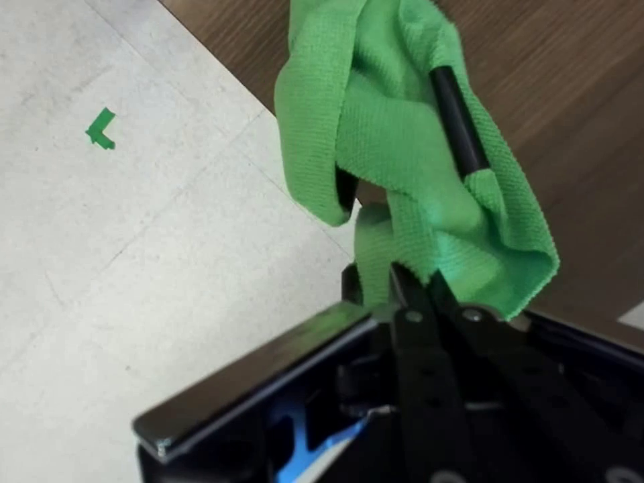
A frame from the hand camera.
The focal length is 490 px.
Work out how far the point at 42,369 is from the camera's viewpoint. 126.9 centimeters.
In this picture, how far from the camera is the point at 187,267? It's about 115.3 centimeters away.
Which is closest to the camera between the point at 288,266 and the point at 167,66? The point at 167,66, it seems.
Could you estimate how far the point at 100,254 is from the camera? Maybe 113.8 centimeters.
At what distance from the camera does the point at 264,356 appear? That's 11.0 centimeters.
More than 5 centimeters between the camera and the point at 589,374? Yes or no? Yes.
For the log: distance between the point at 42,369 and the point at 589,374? The distance is about 141.7 centimeters.
